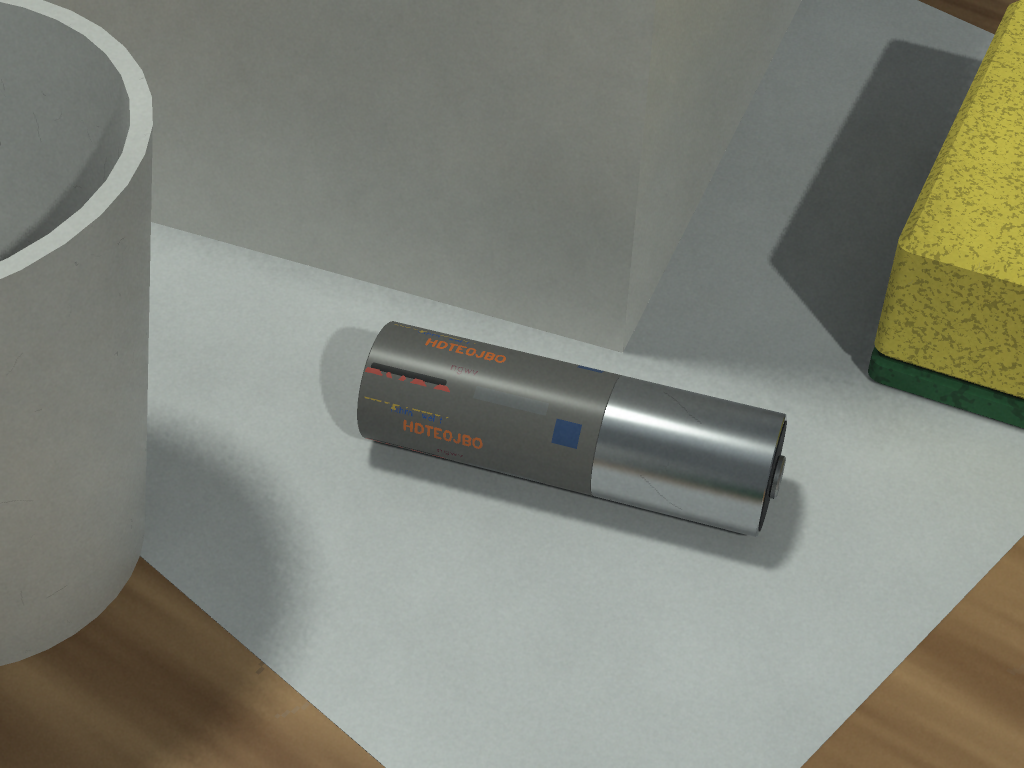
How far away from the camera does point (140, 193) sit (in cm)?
22.1

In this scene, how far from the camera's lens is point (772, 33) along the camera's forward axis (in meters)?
0.377

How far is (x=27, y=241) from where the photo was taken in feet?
0.879

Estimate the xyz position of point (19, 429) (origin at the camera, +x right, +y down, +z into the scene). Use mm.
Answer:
(-65, 6, 221)

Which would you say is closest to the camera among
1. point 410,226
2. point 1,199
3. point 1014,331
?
point 1,199

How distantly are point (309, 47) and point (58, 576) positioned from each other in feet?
0.338

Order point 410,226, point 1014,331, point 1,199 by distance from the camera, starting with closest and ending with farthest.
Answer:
point 1,199
point 1014,331
point 410,226

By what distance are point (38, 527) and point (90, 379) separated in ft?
0.085

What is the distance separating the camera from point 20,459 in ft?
0.738

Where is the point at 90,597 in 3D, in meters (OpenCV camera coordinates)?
(-0.066, 0.033, 0.261)

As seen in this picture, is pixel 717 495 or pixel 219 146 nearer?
pixel 717 495

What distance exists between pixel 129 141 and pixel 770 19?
190mm

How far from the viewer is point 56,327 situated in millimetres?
213

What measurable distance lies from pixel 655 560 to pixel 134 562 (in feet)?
0.280

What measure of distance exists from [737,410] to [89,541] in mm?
104

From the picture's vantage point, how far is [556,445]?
275 millimetres

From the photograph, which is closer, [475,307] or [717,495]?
[717,495]

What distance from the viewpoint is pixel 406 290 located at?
324 mm

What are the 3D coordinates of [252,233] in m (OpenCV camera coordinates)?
(-0.051, -0.030, 0.329)

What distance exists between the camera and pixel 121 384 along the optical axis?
23.7 cm

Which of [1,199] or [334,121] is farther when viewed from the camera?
[334,121]

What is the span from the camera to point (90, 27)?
24.0cm

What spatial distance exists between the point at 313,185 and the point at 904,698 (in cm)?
14.2
